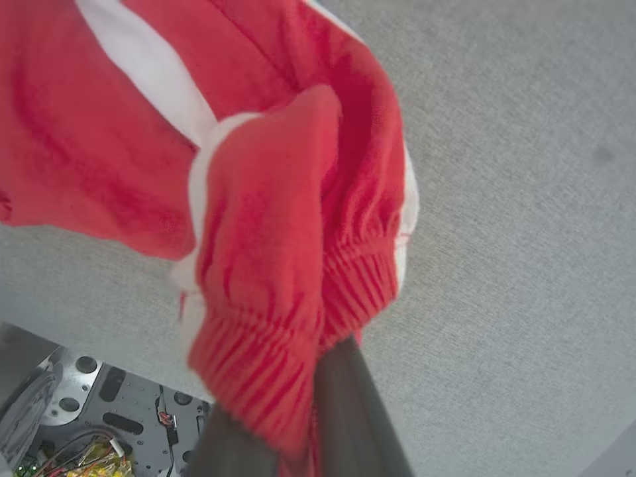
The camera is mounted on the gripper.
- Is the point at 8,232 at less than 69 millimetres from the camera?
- no
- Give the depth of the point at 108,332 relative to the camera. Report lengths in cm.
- The camera is 18.2 centimetres from the point at 108,332.
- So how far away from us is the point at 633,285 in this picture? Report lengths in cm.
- I'd say 22.9 centimetres.
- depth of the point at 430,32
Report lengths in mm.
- Depth: 160 millimetres.
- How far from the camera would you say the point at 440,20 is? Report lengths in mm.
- Roughly 160 millimetres from the viewpoint.
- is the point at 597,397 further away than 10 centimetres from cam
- yes
